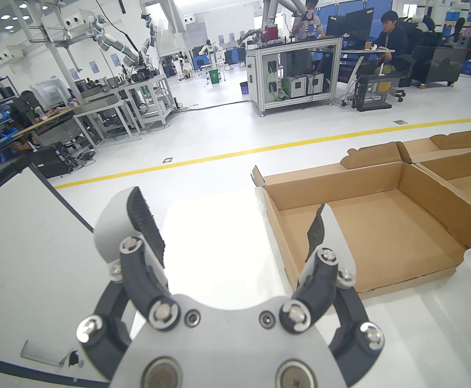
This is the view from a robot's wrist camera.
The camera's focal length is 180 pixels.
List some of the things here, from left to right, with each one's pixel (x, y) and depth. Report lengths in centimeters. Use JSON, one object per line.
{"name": "black computer monitor", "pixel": [81, 84], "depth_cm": 351.1}
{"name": "green trash bin", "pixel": [213, 75], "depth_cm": 595.3}
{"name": "black office chair", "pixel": [228, 60], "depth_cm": 631.3}
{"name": "blue trash bin", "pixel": [244, 85], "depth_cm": 432.8}
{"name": "metal workbench", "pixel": [333, 45], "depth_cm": 241.8}
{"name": "black computer monitor", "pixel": [335, 25], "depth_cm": 241.5}
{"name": "black computer monitor", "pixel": [357, 24], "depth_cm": 212.5}
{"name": "open cardboard box", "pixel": [402, 227], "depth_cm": 31.1}

